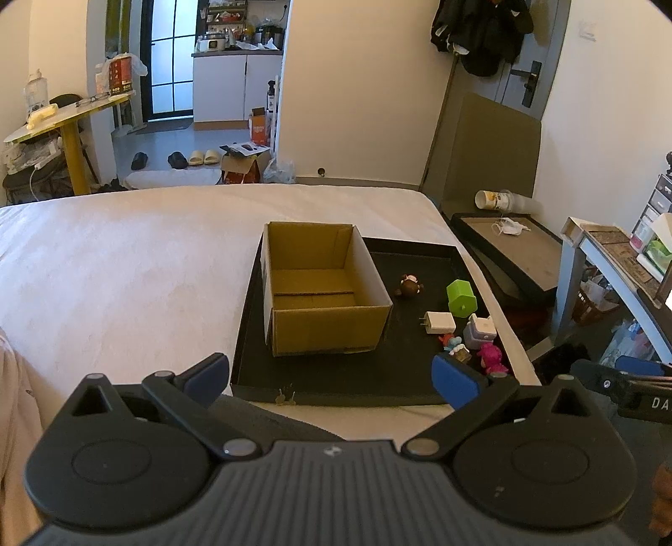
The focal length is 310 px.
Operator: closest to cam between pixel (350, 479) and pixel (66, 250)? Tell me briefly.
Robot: Looks like pixel (350, 479).
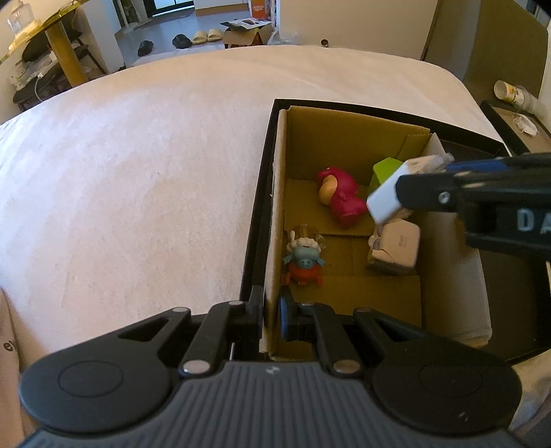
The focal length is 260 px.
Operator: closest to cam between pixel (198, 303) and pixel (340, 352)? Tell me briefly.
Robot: Looks like pixel (340, 352).
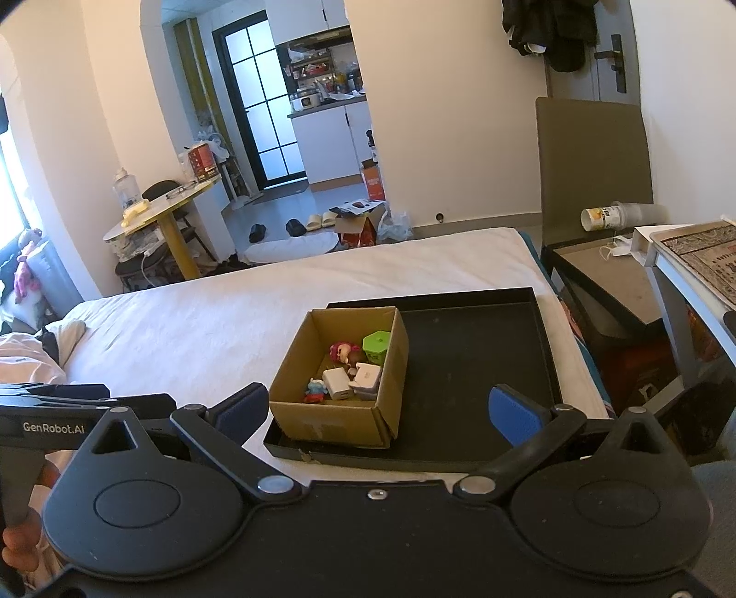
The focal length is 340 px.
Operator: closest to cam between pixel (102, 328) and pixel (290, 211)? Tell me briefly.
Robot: Looks like pixel (102, 328).
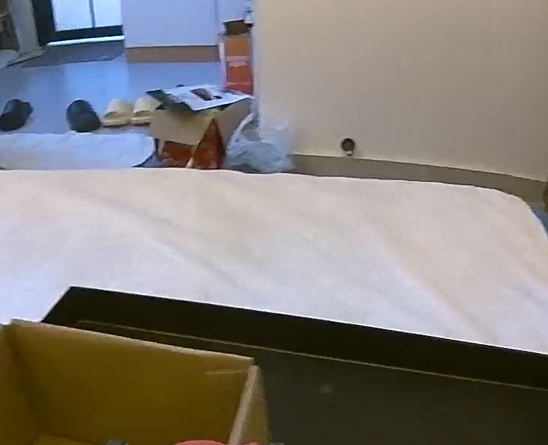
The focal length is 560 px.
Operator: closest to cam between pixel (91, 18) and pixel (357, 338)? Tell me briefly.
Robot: Looks like pixel (357, 338).
